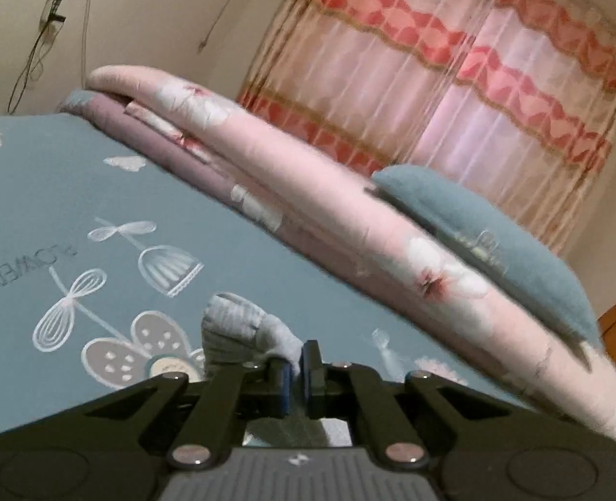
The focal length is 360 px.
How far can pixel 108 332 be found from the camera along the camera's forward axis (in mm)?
312

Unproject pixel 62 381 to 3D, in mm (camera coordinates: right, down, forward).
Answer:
(-203, 107, 235)

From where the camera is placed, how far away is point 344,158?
2176mm

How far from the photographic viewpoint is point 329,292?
65.9 cm

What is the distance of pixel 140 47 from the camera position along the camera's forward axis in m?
1.459

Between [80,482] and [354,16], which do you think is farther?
[354,16]

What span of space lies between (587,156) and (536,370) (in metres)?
1.893

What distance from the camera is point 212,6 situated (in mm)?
1740

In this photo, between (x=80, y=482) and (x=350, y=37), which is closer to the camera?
(x=80, y=482)

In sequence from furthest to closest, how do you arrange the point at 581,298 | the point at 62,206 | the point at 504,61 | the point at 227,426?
1. the point at 504,61
2. the point at 581,298
3. the point at 62,206
4. the point at 227,426

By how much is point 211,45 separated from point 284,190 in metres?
1.822

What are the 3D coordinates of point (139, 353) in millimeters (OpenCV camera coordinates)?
(-163, 99, 314)

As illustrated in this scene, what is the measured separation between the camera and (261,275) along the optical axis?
0.579 meters

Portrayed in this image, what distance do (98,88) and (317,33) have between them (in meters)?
1.629

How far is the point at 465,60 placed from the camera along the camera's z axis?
6.028ft

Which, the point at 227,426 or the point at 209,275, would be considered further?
the point at 209,275

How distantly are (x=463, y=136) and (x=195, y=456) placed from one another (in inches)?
89.12

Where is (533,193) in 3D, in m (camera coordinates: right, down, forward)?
(1.423, -0.368, 1.949)

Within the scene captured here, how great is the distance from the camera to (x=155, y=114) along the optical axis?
76.5 centimetres

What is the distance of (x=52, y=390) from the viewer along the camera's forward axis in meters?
0.223

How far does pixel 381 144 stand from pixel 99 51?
64.16 inches

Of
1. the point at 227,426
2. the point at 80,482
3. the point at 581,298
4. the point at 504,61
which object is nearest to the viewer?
the point at 80,482

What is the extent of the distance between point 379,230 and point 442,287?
0.549 feet
